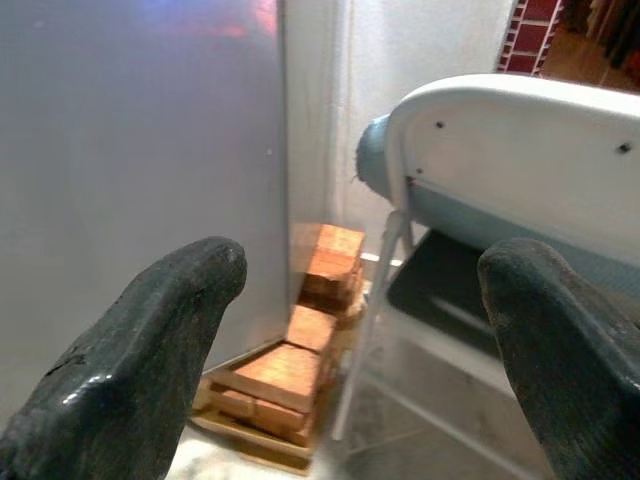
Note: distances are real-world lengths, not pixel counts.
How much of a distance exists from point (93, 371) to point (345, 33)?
91.3 centimetres

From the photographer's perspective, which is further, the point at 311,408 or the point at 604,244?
the point at 311,408

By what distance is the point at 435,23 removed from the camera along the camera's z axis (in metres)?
0.791

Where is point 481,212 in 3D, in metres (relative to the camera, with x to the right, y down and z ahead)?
(0.198, -0.027, 0.475)

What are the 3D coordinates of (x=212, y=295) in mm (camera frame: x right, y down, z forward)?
(-21, 13, 84)

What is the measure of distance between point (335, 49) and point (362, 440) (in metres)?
0.854

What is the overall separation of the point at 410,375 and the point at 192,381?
3.322ft

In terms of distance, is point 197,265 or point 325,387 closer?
point 197,265

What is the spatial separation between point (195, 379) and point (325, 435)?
0.911 metres

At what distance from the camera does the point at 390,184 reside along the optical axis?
0.531m

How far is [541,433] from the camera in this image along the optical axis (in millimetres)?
77

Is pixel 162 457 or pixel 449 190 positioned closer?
pixel 162 457

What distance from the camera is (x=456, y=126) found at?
397mm

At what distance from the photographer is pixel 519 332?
0.270ft

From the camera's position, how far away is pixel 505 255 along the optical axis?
90mm

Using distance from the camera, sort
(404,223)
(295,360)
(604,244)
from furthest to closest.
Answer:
(295,360) > (404,223) > (604,244)

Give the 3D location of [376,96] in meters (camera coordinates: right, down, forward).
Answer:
(0.140, -0.314, 0.907)

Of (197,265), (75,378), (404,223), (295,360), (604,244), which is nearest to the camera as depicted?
(75,378)

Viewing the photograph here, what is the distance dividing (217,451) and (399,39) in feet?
3.102

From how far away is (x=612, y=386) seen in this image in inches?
2.32

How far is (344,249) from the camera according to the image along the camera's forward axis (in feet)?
3.294

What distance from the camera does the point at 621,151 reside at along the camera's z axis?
0.313m

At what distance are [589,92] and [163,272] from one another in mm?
365
